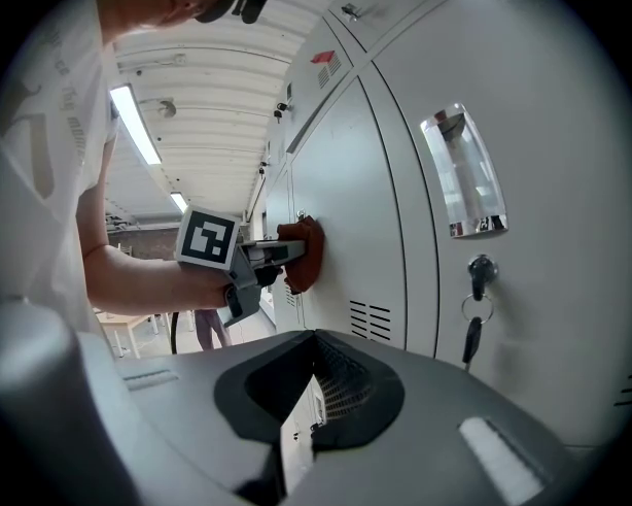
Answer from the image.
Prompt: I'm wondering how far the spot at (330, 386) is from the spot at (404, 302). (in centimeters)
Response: approx. 9.8 centimeters

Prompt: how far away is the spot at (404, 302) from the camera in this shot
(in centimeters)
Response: approx. 13.2 centimeters

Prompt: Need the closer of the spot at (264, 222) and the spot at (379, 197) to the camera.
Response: the spot at (379, 197)

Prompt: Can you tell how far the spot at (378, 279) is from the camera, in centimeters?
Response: approx. 16.0 centimeters

